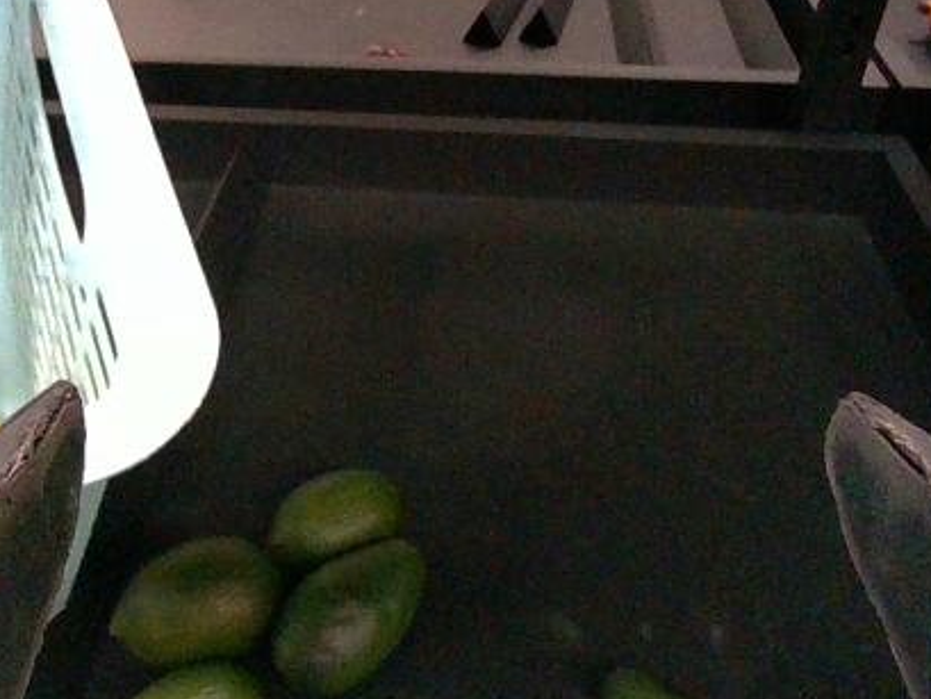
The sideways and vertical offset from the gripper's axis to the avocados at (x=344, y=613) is 2.7 cm to the left and 33.2 cm down.
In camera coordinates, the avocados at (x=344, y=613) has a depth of 45.7 cm.
